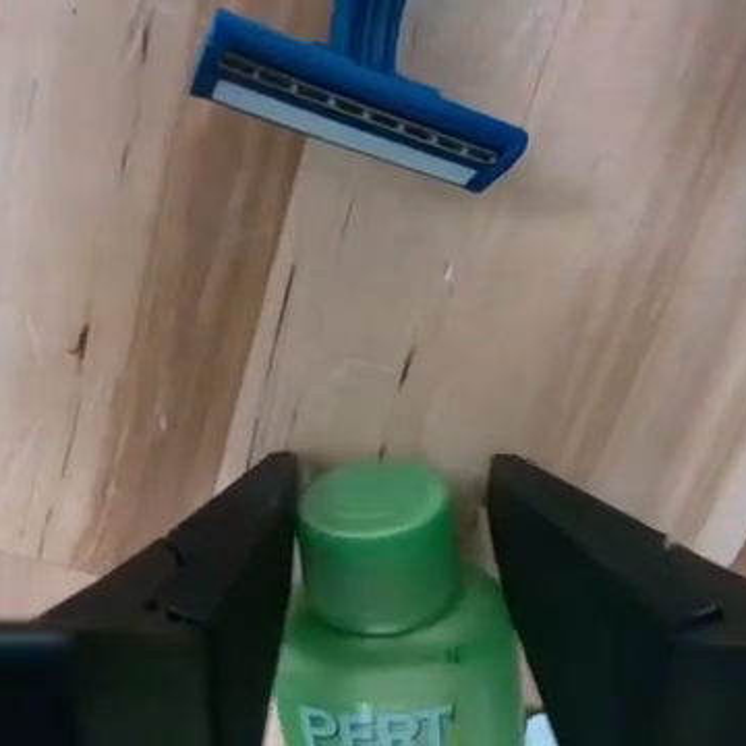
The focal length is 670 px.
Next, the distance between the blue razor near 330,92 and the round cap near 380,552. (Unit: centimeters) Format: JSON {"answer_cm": 5.4}
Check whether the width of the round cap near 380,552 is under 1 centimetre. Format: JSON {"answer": false}
